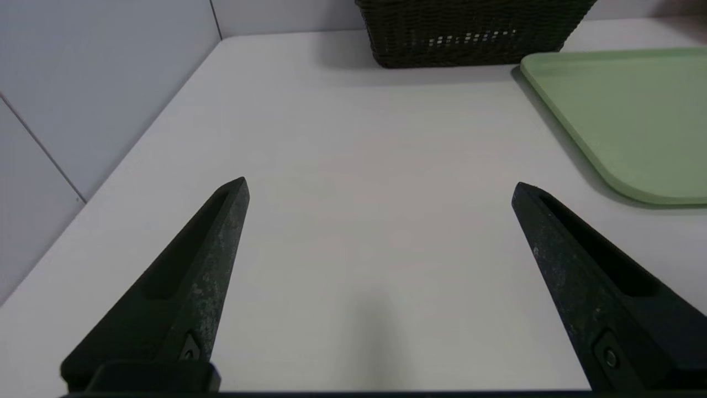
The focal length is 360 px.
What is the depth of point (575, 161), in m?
0.30
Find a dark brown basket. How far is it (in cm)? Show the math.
Position in the image: (426, 32)
Endpoints: (368, 33), (569, 33)
Size in the image = 569 - 368 = 201 px
True size ≈ 23.7 cm
Depth = focal length · true size / size in the image = 360 · 23.7 / 201 = 42.4 cm
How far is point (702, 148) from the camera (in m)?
0.30
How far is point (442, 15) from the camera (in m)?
0.39
